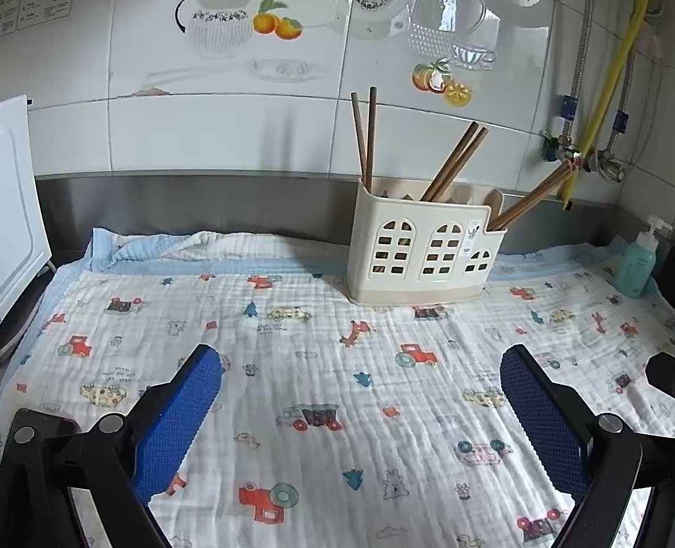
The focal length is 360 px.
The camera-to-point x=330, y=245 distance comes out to 51.4 centimeters.
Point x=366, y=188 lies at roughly 37.7 centimeters from the camera.
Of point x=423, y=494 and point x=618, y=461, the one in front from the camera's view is point x=618, y=461.
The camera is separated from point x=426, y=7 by 37.3 centimeters.
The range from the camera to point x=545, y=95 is 46.4 centimeters.
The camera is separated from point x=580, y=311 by 45.0 centimeters.
